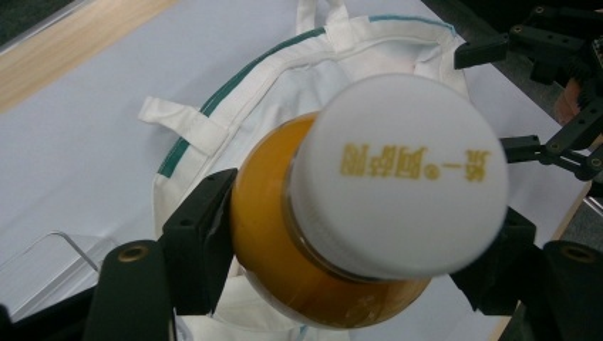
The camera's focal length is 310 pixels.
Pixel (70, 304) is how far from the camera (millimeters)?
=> 63 mm
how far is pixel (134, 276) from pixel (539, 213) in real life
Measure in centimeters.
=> 44.0 cm
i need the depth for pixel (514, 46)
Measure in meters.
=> 0.249 m
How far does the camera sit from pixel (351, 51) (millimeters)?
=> 312 mm
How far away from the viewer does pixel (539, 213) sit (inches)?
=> 14.3 in
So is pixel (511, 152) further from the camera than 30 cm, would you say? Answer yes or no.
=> No
